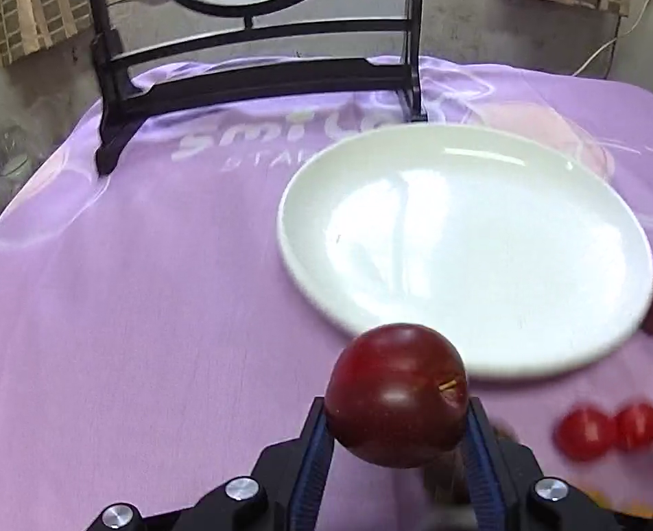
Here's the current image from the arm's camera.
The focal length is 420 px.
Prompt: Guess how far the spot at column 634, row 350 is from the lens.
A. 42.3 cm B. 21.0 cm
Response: B.

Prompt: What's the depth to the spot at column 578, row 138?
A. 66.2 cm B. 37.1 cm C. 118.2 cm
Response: B.

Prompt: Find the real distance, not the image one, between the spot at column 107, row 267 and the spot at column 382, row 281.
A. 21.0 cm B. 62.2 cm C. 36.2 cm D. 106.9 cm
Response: A.

